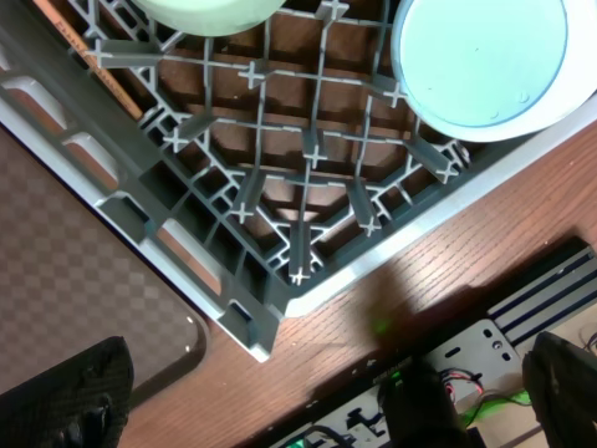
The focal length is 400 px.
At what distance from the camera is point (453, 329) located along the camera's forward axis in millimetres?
359

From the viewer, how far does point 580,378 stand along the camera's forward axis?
7.4 centimetres

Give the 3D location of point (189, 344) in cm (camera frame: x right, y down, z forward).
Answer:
(-10.1, 11.2, 38.4)

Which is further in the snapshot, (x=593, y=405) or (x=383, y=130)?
(x=383, y=130)

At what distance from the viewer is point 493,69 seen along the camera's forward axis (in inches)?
7.69

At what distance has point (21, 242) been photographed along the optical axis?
1.128 ft

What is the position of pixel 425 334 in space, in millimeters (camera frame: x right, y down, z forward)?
(123, 106, 382)

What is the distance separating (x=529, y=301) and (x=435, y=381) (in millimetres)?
107

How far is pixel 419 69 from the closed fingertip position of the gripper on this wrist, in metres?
0.178

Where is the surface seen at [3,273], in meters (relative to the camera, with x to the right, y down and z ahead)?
(-0.251, 0.042, 0.356)

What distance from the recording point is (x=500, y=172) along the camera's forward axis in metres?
0.286

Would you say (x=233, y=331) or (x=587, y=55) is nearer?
(x=587, y=55)

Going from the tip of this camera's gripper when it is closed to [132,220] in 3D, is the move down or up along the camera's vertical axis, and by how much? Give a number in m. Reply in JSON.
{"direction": "up", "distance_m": 0.036}

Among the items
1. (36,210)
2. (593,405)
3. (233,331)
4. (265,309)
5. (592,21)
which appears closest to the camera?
(593,405)

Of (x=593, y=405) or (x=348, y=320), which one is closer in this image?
(x=593, y=405)

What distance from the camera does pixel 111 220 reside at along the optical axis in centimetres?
22.9

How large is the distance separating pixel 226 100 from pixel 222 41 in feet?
0.127

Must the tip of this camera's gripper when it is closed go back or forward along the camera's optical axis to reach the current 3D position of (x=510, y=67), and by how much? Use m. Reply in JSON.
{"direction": "forward", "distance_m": 0.096}

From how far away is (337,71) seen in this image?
0.913 ft

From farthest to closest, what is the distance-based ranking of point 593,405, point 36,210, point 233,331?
1. point 36,210
2. point 233,331
3. point 593,405

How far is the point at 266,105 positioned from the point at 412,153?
11.1 centimetres

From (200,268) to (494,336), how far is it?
0.852 feet

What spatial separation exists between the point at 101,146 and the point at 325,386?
0.302 meters

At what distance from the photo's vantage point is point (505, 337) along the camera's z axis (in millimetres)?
346

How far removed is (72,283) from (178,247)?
0.161 metres

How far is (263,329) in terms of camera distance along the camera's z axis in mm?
278

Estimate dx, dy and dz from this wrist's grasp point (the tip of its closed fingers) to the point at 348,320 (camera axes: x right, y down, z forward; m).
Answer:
(0.042, 0.056, 0.282)
